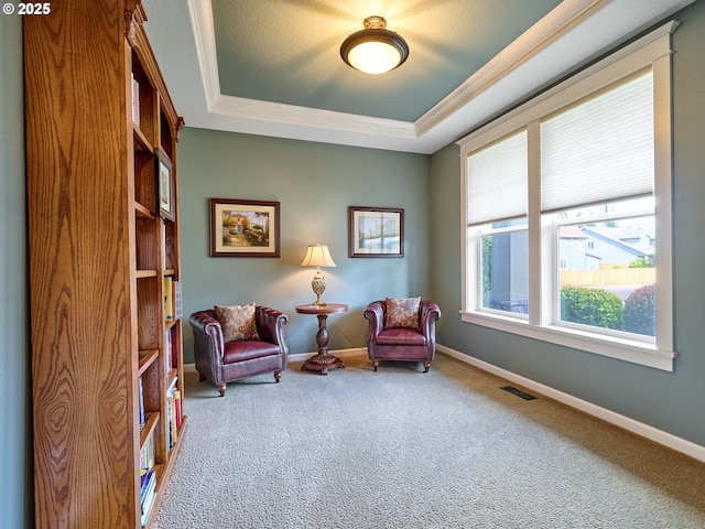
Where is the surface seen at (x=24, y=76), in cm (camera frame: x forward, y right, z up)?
(129, -123, 71)

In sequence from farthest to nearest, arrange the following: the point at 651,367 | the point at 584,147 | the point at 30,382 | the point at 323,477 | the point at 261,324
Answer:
the point at 261,324 → the point at 584,147 → the point at 651,367 → the point at 323,477 → the point at 30,382

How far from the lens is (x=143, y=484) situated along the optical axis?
160cm

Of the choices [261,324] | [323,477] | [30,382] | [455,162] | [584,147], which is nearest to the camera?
[30,382]

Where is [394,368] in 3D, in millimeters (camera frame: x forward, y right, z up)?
(3953, 489, -1201)

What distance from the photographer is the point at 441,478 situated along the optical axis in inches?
76.1

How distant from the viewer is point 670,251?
88.0 inches

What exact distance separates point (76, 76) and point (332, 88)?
8.03ft

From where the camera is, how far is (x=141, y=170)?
2.00m

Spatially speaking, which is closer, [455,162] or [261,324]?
[261,324]

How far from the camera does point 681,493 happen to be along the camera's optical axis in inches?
70.5

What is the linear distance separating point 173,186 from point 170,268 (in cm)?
60

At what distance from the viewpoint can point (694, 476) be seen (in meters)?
1.93

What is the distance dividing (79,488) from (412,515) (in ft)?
4.68

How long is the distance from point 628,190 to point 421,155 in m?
2.84

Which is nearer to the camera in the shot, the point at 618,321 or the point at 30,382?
the point at 30,382

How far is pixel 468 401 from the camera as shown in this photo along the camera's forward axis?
3000 millimetres

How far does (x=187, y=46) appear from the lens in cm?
247

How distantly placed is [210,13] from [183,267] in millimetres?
2573

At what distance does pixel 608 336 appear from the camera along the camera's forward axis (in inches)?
106

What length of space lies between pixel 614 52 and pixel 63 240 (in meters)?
3.58

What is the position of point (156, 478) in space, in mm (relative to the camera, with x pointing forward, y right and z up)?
(1846, -1053, -1154)

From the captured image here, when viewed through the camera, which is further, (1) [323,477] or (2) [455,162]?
(2) [455,162]
